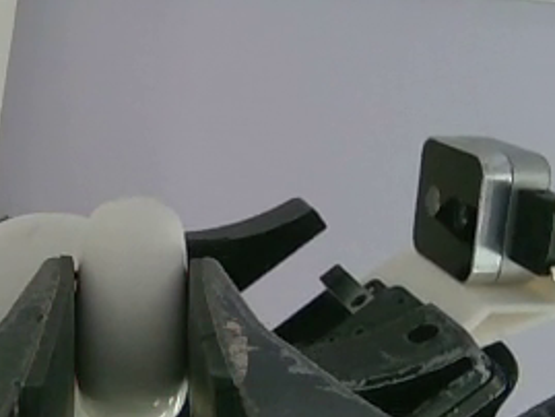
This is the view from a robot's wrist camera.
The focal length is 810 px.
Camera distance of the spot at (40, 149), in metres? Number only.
0.766

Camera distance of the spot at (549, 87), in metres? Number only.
0.881

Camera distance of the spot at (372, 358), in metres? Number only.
0.198

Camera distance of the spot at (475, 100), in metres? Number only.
0.863

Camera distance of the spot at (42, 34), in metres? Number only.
0.783

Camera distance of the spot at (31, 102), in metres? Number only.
0.770

